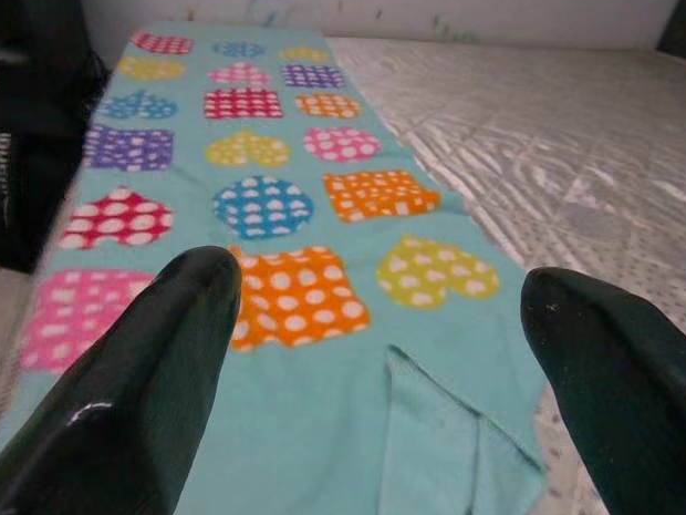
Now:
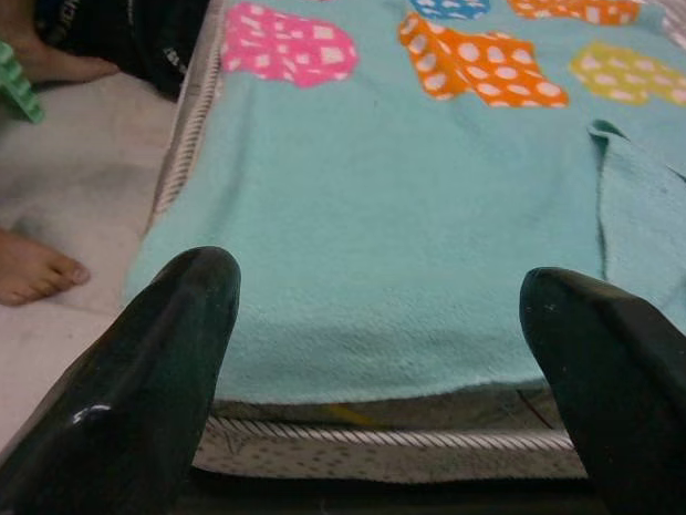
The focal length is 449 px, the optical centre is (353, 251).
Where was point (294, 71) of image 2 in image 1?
hidden
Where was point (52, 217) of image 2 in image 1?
out of view
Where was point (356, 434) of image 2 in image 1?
out of view
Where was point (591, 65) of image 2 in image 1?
[397, 267]
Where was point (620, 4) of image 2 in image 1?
[424, 196]
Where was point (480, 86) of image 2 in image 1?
[287, 321]
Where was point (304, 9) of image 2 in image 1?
[127, 260]
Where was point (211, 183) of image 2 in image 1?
out of view
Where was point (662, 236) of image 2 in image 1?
[435, 485]
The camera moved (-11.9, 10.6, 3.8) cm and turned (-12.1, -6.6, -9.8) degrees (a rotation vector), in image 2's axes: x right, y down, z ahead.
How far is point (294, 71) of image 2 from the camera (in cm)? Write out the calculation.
Same point in image 1: hidden, so can't triangulate
Depth by eye ≈ 33.6 cm
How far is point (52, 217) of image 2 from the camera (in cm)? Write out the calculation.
Same point in image 1: out of view, so can't triangulate
Depth by eye ≈ 75.6 cm
